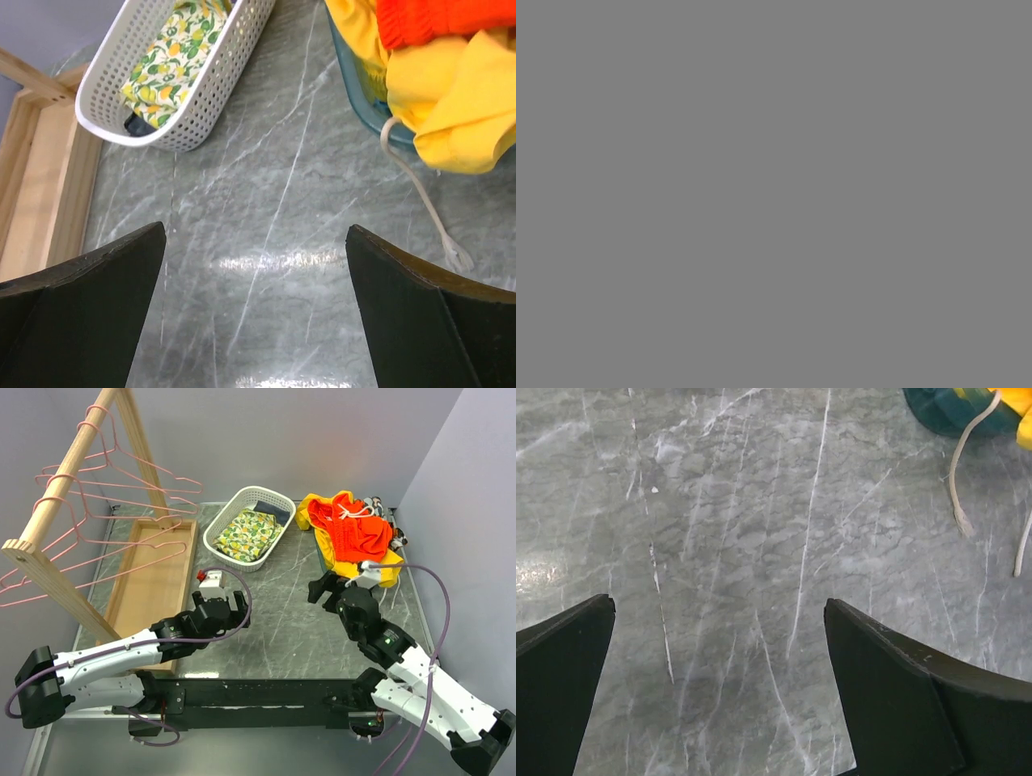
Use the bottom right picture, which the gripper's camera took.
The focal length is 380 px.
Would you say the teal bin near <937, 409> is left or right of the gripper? right
